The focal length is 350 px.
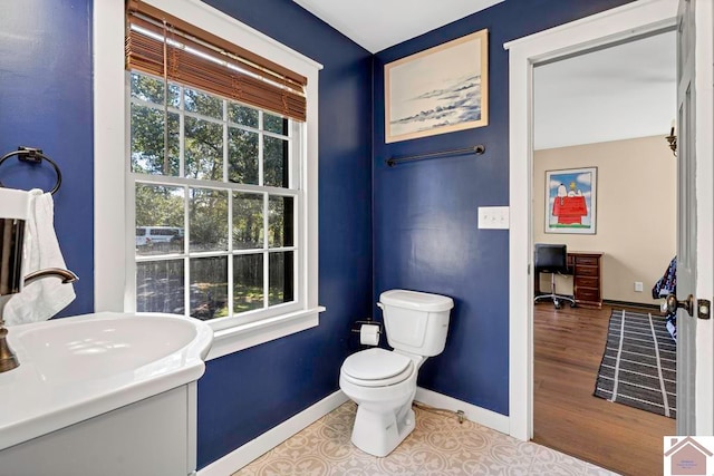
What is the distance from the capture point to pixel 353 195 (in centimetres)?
231

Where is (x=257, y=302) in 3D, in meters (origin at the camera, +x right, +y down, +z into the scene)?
(-0.52, 0.34, 1.81)

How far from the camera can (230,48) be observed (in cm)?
157

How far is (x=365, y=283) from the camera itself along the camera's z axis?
7.97ft

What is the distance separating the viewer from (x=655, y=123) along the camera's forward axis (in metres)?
4.14

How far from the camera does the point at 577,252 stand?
4.95m

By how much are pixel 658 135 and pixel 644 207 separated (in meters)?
0.97

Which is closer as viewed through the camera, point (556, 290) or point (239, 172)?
point (239, 172)

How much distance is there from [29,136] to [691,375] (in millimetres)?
2173

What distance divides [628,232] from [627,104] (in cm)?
206

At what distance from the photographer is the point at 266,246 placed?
6.05 feet

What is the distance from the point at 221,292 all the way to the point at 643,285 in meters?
5.51

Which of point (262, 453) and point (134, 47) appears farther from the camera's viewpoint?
point (262, 453)

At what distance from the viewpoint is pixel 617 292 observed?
4906mm

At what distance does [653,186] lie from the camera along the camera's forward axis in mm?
4621

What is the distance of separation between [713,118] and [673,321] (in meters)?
3.36

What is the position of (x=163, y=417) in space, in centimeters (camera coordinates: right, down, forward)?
(-36, 33, 64)

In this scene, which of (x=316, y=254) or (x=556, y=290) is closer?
(x=316, y=254)

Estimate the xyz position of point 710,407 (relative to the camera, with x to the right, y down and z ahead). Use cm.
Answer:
(85, 41, 84)

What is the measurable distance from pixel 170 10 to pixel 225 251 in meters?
1.01

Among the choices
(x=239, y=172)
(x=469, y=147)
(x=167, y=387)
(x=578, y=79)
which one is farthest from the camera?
(x=578, y=79)

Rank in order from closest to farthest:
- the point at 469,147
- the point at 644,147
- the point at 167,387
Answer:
the point at 167,387
the point at 469,147
the point at 644,147

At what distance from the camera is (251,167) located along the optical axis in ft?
5.82
